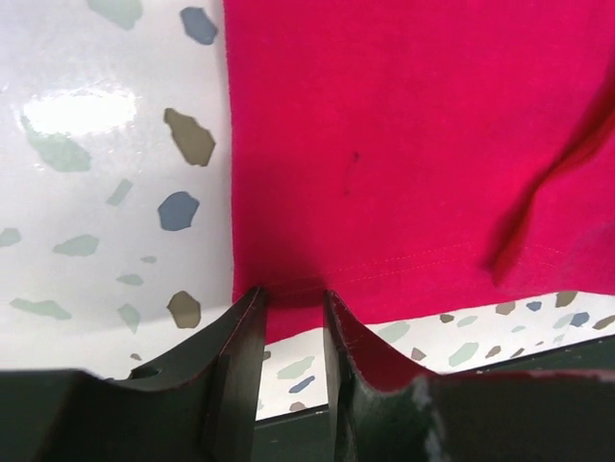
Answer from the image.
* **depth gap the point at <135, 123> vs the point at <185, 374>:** 4 centimetres
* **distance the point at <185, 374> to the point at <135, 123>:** 7 centimetres
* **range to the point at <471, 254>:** 17 centimetres
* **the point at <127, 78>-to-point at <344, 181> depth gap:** 3 centimetres
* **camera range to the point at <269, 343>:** 17 centimetres
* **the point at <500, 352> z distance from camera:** 23 centimetres
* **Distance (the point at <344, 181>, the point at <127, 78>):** 7 centimetres
